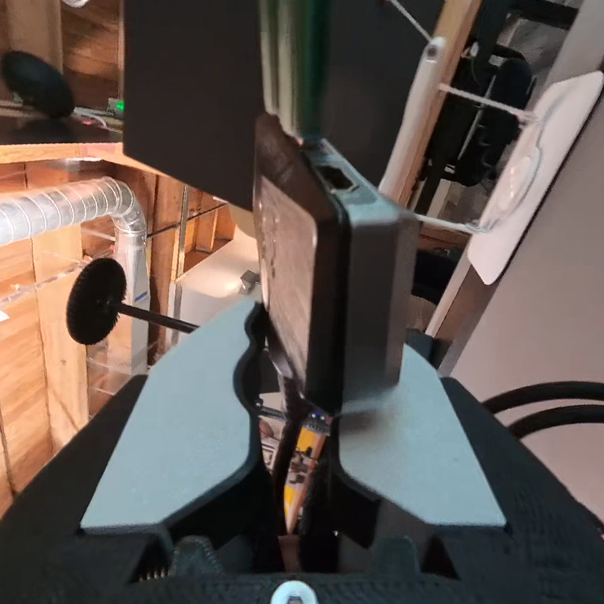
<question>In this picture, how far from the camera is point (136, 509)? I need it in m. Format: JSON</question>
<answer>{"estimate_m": 0.06}</answer>
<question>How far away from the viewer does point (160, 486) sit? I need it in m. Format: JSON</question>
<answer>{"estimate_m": 0.07}</answer>
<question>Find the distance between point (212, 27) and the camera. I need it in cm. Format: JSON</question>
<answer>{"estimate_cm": 54}</answer>
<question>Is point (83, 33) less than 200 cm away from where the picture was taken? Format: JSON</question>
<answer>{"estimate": false}</answer>
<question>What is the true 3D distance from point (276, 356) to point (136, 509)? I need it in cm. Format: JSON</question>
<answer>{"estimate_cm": 6}</answer>
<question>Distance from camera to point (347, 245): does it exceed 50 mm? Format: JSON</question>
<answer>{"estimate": true}</answer>
